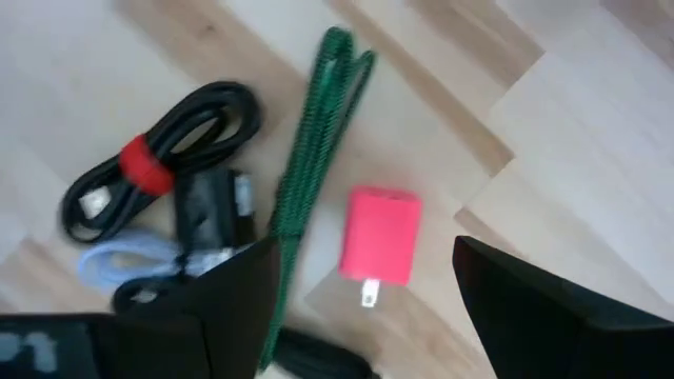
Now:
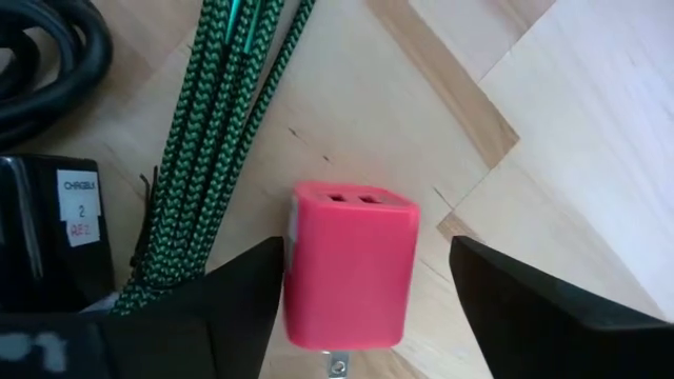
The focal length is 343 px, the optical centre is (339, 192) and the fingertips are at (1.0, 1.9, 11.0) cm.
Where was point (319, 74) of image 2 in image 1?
[373, 119]
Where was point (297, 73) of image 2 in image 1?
[360, 119]
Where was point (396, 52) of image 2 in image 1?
[421, 102]
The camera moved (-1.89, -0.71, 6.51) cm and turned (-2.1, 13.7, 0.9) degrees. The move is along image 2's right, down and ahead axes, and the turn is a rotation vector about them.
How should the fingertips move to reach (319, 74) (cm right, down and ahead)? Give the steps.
Match in image 1: (373, 119)
Lens distortion: small
Without the rotation = (373, 119) rotated by (2.1, -13.7, -0.9) degrees = (289, 105)
Shift in y = 105 - 74 = 31 px
Pixels from centre = 105 - 192 = -87 px
Depth = (focal length * move down - pixels from centre * move ahead) / shift = (343 * (-0.71) - (-87) * 6.51) / 31 = (-243.53 - (-566.37)) / 31 = 322.84 / 31 = 10.4 cm
Right of the camera = (x - centre x) * depth / focal length = (319 - 339) * 10.4 / 343 = -0.6 cm
Down from the camera = (y - centre y) * depth / focal length = (74 - 192) * 10.4 / 343 = -3.6 cm
From the fingertips = (right, down, depth) - fingertips = (-0.6, -3.6, 10.4) - (1.0, 1.9, 11.0) = (-1.6, -5.5, -0.6) cm
Between the fingers? no
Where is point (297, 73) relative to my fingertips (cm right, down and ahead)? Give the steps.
Match in image 1: (360, 119)
Lens distortion: small
Without the rotation = (360, 119) rotated by (2.1, -13.7, -0.9) degrees = (276, 105)
Shift in y = 105 - 73 = 32 px
Pixels from centre = 105 - 192 = -87 px
Depth = (focal length * move down - pixels from centre * move ahead) / shift = (343 * (-0.71) - (-87) * 6.51) / 32 = (-243.53 - (-566.37)) / 32 = 322.84 / 32 = 10.1 cm
Right of the camera = (x - centre x) * depth / focal length = (297 - 339) * 10.1 / 343 = -1.2 cm
Down from the camera = (y - centre y) * depth / focal length = (73 - 192) * 10.1 / 343 = -3.5 cm
From the fingertips = (right, down, depth) - fingertips = (-1.2, -3.5, 10.1) - (1.0, 1.9, 11.0) = (-2.2, -5.4, -0.9) cm
Between the fingers? no
